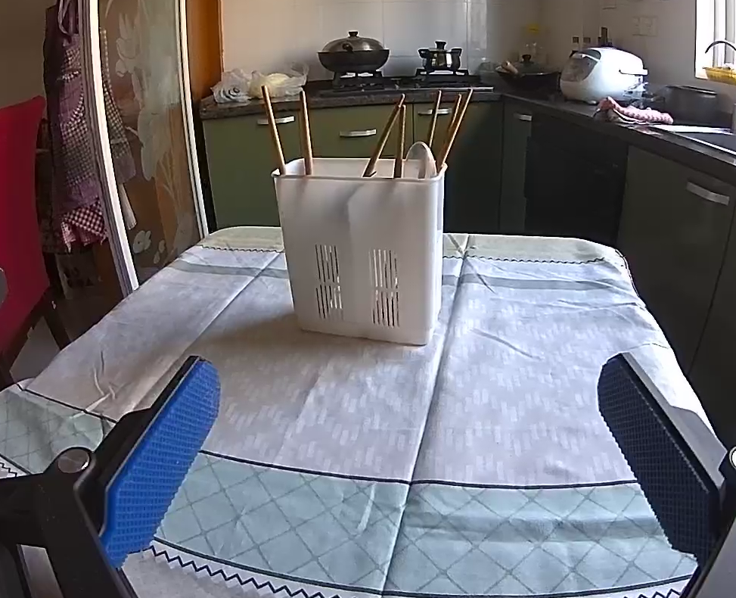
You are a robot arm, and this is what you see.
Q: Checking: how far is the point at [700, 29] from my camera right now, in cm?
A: 115.5 cm
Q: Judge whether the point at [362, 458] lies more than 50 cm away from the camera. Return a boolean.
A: False
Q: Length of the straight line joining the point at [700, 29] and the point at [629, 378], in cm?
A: 183.3 cm
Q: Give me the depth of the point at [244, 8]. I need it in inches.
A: 76.8 in
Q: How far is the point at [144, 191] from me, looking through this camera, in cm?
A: 120.6 cm
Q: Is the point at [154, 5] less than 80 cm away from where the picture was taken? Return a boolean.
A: False
